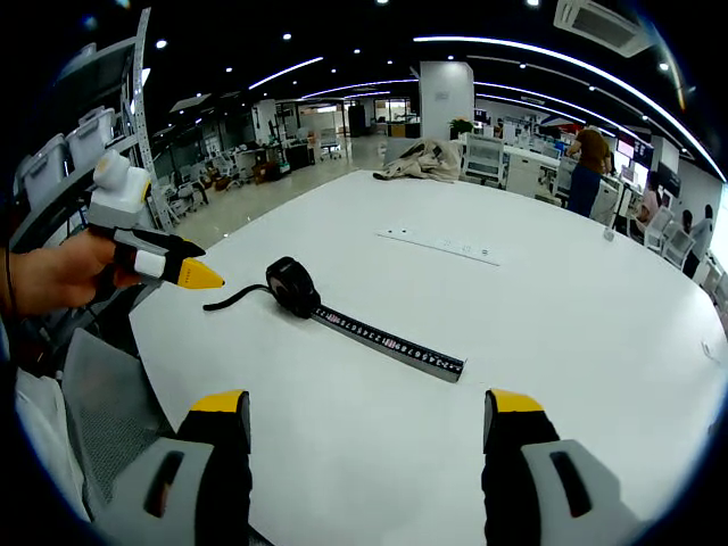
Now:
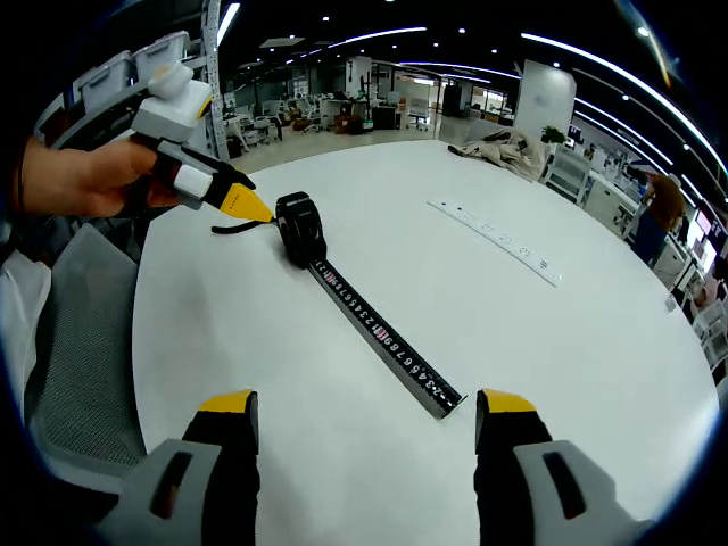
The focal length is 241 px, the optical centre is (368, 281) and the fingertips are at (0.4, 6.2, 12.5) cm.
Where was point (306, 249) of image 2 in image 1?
[305, 302]
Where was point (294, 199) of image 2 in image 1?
[283, 265]
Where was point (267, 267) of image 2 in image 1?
[276, 327]
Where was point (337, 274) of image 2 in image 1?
[337, 314]
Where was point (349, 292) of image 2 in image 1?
[353, 324]
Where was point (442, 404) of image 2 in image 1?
[454, 371]
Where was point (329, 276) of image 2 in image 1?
[331, 317]
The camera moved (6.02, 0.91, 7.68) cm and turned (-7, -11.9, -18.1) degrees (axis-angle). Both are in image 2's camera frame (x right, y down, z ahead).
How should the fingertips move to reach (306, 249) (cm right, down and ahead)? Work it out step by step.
In image 1: (305, 302)
Lens distortion: small
Without the rotation = (305, 302) rotated by (7, 11.9, 18.1) degrees = (357, 260)
Disparity in x = 357 - 306 = 51 px
Pixels from centre = 357 - 368 = -11 px
Depth = (focal length × move right - pixels from centre × move ahead) / disparity = (241 × 6.02 - (-11) × 7.68) / 51 = (1450.82 - (-84.48)) / 51 = 1535.3 / 51 = 30.1 cm
Right of the camera ≈ -7.9 cm
Down from the camera ≈ -4.0 cm
Offset = (right, down, depth) - fingertips = (-7.9, -4.0, 30.1) - (0.4, 6.2, 12.5) = (-8.3, -10.2, 17.6) cm
Would closing now pinch that exact spot? no
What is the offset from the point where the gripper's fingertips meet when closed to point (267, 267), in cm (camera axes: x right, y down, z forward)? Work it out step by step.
In image 1: (276, 327)
Lens distortion: small
Without the rotation = (276, 327) rotated by (7, 11.9, 18.1) degrees = (325, 275)
Disparity in x = 325 - 267 = 58 px
Pixels from centre = 325 - 368 = -43 px
Depth = (focal length × move right - pixels from centre × move ahead) / disparity = (241 × 6.02 - (-43) × 7.68) / 58 = (1450.82 - (-330.24)) / 58 = 1781.06 / 58 = 30.7 cm
Right of the camera ≈ -13.6 cm
Down from the camera ≈ -1.8 cm
Offset = (right, down, depth) - fingertips = (-13.6, -1.8, 30.7) - (0.4, 6.2, 12.5) = (-14.0, -8.0, 18.2) cm
Would closing now pinch that exact spot? no
